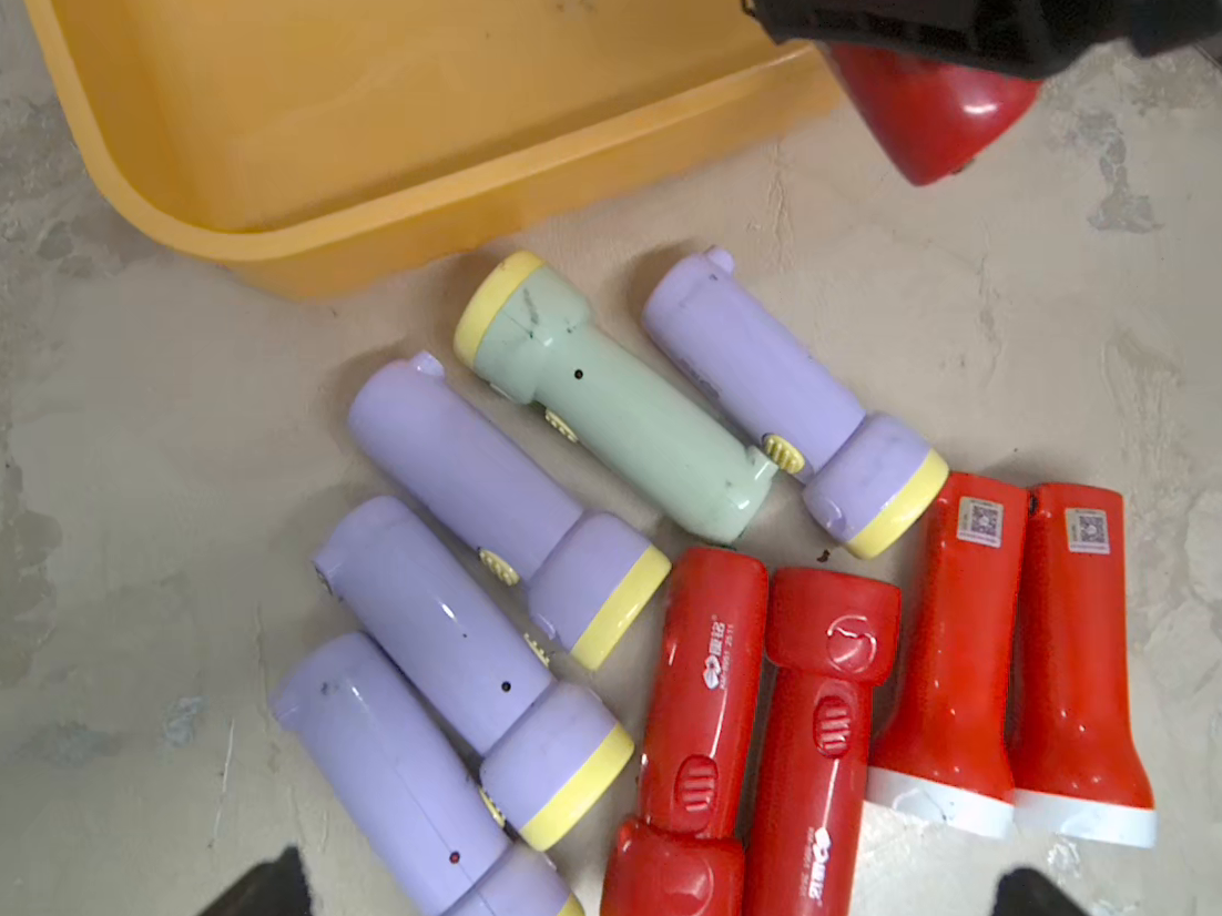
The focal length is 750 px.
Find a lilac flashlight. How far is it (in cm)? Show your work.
Location: (869, 469)
Edges: (661, 283), (914, 521)
Span in the image = √((914 - 661)² + (521 - 283)²) = 347 px
Actual span ≈ 11.8 cm
Depth = focal length × actual span / span in the image = 750 × 11.8 / 347 = 25.5 cm
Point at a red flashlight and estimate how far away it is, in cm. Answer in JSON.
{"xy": [833, 612], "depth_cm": 24.4}
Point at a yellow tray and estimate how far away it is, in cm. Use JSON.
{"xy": [374, 53], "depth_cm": 30.5}
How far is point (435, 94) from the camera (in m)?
0.303
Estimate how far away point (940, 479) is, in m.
0.253
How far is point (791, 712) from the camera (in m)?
0.247
